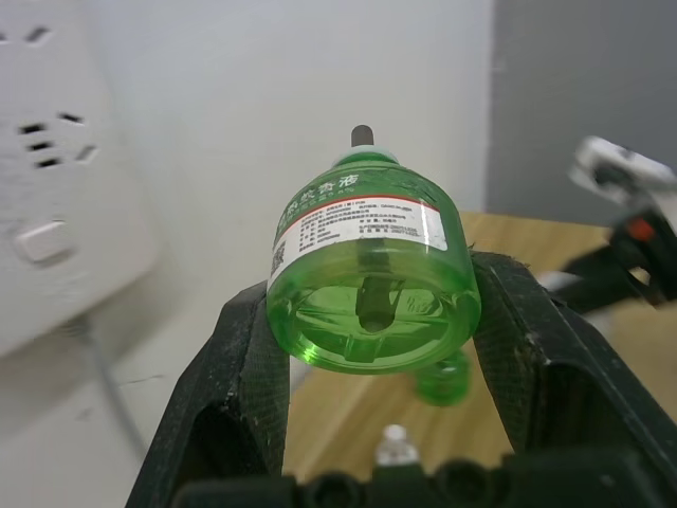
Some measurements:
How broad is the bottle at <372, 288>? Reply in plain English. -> Probably around 49 millimeters.
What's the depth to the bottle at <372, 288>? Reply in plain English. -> The depth is 79 millimeters.
